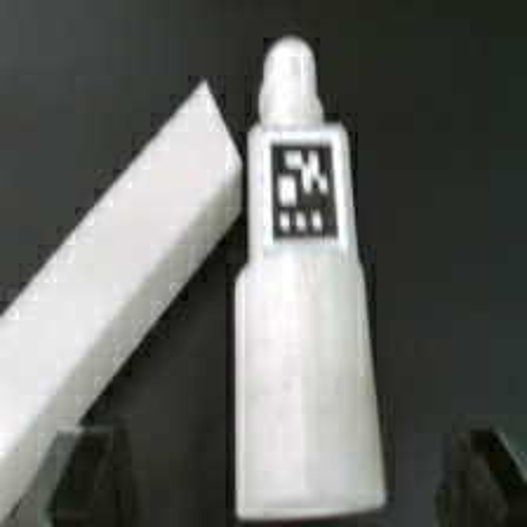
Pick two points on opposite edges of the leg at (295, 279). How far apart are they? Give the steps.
Physical span ~ 3.9 cm
Edge pixels: (236, 280), (363, 278)
Apparent span = sqrt((363 - 236)**2 + (280 - 278)**2) = 127 px
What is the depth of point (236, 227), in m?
0.148
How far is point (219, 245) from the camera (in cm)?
14.6
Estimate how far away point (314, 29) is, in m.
0.163
